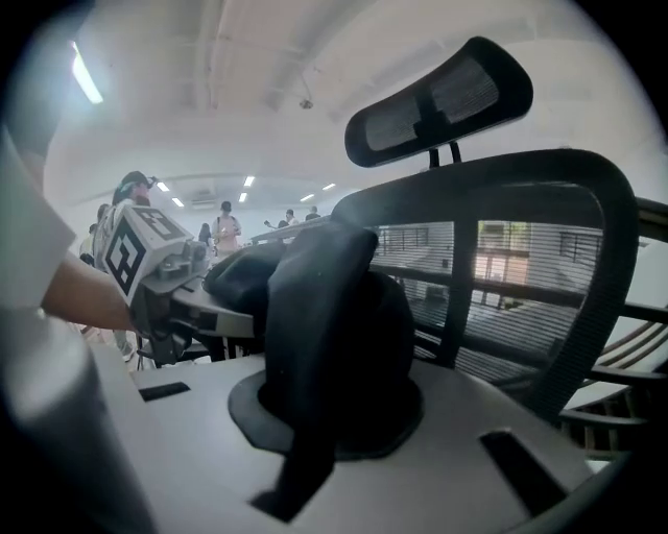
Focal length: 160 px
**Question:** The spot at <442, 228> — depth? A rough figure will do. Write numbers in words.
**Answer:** nine inches

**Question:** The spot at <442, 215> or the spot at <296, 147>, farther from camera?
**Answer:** the spot at <296, 147>

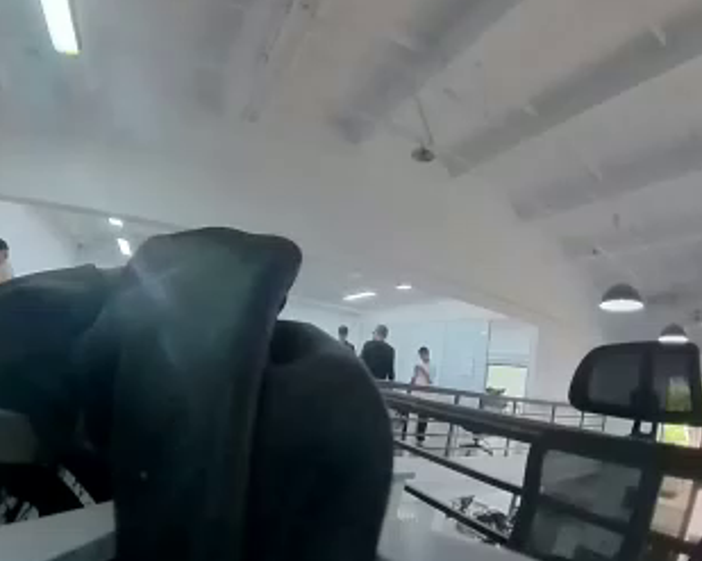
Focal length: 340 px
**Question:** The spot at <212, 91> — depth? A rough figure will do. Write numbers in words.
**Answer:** one hundred fifteen inches

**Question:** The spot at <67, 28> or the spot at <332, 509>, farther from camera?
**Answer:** the spot at <67, 28>

